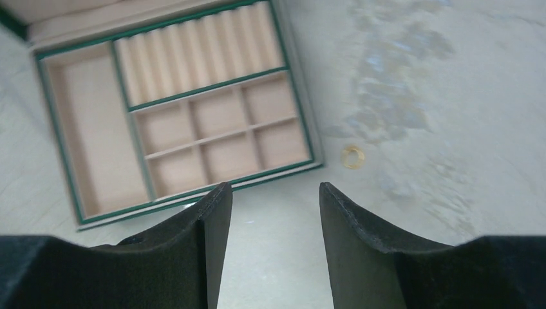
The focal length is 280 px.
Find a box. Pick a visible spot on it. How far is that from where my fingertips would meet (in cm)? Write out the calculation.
Where the fingertips would meet: at (275, 187), depth ≈ 15.0 cm
Box: at (169, 75), depth ≈ 24.8 cm
Forward = object depth - fingertip depth = 24.8 - 15.0 = 9.8 cm
Right of the fingertips ≈ -9.5 cm
Down from the fingertips ≈ -9.0 cm
Distance = sqrt(forward^2 + right^2 + down^2) = sqrt(9.8^2 + (-9.5)^2 + (-9.0)^2) = 16.3 cm
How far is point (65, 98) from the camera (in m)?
0.254
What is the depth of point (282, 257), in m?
0.305
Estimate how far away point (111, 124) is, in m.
0.261
